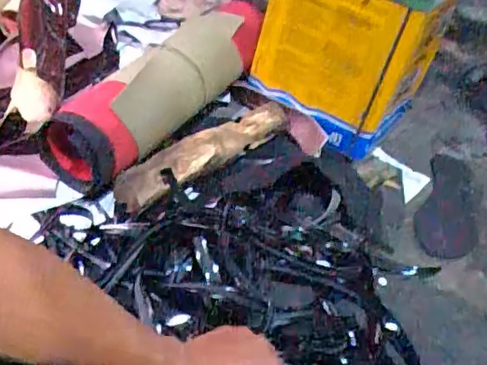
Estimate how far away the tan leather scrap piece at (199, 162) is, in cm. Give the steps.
Edges: (115, 202), (283, 108)
Actual span ~ 27.7 cm
Span in the image = sqrt((283 - 115)**2 + (202 - 108)**2) = 193 px
Focal length ~ 560 px
Depth = focal length * actual span / span in the image = 560 * 27.7 / 193 = 80.4 cm
